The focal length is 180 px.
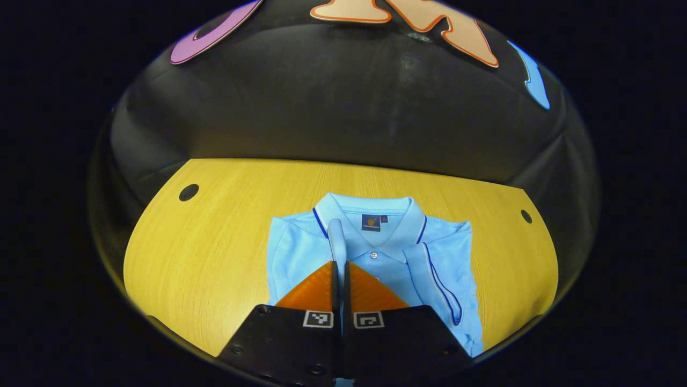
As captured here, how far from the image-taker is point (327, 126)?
27.0 centimetres

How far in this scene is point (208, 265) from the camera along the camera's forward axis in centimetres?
15.3

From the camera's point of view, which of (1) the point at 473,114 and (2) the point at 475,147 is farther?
(2) the point at 475,147

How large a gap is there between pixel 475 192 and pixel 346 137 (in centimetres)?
30.7

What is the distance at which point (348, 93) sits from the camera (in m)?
0.217

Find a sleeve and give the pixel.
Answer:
(337, 242)

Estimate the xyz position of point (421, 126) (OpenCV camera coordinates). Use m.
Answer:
(0.135, -0.138, 0.252)

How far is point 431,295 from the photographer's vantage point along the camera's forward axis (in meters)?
0.140

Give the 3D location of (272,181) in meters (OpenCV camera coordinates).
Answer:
(-0.125, -0.029, 0.283)

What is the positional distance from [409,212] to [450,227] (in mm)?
74

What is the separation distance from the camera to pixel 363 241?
0.212 metres

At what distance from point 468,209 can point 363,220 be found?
0.208 metres

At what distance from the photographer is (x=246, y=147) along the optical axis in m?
0.306

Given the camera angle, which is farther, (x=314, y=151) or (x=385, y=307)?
(x=314, y=151)

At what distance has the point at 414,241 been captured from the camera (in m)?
0.205

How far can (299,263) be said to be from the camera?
18.2 centimetres

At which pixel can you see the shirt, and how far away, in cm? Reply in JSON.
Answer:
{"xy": [300, 258], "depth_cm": 18.7}

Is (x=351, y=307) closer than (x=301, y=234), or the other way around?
(x=351, y=307)

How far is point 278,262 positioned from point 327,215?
0.098 metres
